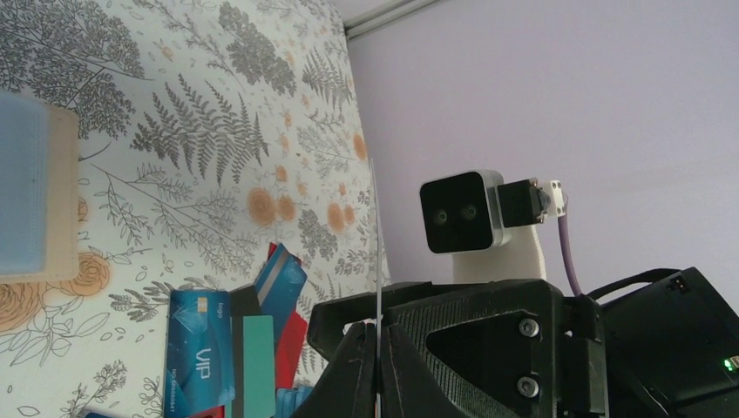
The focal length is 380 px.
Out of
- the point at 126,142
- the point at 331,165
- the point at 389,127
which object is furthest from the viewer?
the point at 389,127

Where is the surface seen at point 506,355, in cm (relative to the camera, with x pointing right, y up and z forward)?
(5.3, -5.8, 14.6)

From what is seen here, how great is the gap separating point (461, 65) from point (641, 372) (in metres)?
0.583

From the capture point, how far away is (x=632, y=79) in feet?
1.837

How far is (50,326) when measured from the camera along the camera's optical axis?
205mm

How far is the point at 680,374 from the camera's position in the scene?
186mm

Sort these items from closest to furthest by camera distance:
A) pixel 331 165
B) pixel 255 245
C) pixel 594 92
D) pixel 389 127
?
pixel 255 245 → pixel 331 165 → pixel 594 92 → pixel 389 127

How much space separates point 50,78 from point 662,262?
715 mm

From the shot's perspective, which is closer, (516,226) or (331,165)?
(516,226)

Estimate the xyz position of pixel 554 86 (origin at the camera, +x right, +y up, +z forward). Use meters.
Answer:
(0.296, 0.195, 0.604)

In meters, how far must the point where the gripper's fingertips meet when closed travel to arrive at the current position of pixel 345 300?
0.057

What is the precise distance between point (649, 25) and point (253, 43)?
1.857 feet

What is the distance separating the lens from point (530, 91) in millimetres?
620

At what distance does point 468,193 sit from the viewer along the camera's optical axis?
7.69 inches

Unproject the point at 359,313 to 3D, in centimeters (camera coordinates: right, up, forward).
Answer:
(-0.5, -4.2, 15.1)

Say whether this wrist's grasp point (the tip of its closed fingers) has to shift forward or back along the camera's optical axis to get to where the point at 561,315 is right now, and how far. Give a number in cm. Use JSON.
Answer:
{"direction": "forward", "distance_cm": 6.1}

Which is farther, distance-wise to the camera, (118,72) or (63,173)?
(118,72)

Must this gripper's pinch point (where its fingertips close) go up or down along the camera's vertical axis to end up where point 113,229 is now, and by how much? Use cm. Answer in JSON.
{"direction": "up", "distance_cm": 2.0}

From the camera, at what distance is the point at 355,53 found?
0.755 metres

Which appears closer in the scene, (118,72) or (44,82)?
(44,82)

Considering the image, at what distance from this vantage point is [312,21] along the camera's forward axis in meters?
0.578

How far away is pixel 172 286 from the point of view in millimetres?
276

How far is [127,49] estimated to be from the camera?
0.283 metres

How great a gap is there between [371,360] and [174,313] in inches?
9.61

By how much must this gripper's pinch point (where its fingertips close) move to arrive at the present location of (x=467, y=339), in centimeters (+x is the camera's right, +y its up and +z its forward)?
(3.9, -2.1, 6.4)

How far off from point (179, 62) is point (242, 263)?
0.608 feet

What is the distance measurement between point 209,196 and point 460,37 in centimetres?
54.1
